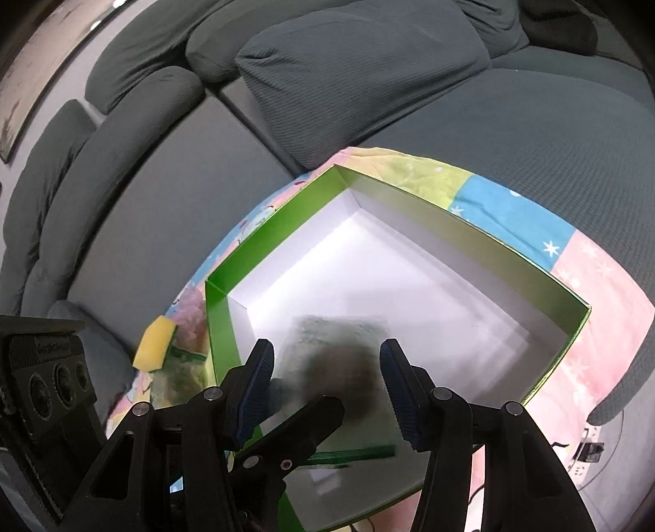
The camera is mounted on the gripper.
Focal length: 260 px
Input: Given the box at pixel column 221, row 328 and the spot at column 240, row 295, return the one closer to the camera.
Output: box at pixel column 221, row 328
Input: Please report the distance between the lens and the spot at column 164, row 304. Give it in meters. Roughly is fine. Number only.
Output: 0.61
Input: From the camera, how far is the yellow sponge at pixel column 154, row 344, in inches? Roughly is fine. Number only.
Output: 9
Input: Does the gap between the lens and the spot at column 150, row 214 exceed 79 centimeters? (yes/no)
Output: no
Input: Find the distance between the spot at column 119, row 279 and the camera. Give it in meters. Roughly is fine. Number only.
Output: 0.54
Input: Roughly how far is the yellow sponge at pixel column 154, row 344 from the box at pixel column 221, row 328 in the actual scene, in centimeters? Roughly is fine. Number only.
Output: 10
